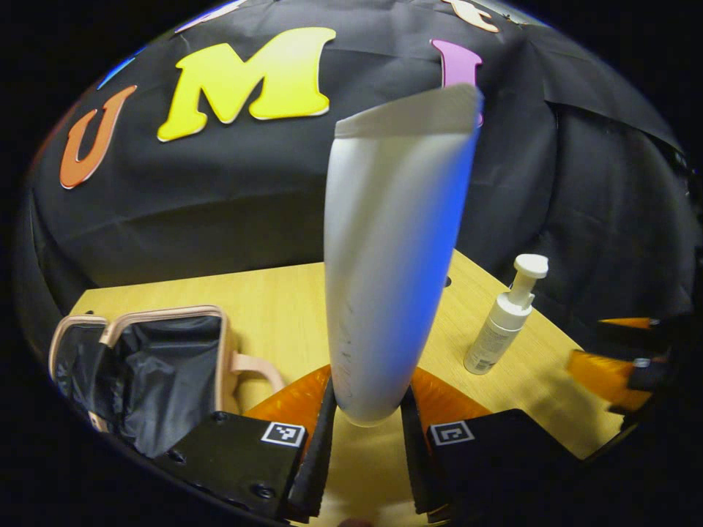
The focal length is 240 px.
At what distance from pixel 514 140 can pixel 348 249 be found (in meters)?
0.686

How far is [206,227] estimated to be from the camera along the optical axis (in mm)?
380

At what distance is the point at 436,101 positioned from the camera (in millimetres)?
37

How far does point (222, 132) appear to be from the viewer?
11.35 inches

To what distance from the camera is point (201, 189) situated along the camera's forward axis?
33.7 centimetres

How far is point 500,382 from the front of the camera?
21.8 cm

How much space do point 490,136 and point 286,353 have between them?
0.683m

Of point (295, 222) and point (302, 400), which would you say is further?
point (295, 222)

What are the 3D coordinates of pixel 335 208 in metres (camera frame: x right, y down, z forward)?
(-0.005, -0.017, 0.063)

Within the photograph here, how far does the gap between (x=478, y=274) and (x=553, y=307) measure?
354 millimetres

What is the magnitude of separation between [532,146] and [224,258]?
0.860m

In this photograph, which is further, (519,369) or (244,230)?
(244,230)

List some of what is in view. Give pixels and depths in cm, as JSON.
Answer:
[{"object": "worktop", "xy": [272, 307], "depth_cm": 36.9}, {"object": "white tube", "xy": [392, 249], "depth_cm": 5.3}]

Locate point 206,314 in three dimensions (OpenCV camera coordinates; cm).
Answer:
(-19.1, 7.4, 25.6)

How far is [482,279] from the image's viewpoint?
0.444 metres

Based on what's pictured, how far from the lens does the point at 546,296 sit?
1.727ft

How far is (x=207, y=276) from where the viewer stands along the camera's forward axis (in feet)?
1.462

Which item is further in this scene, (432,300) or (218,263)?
(218,263)
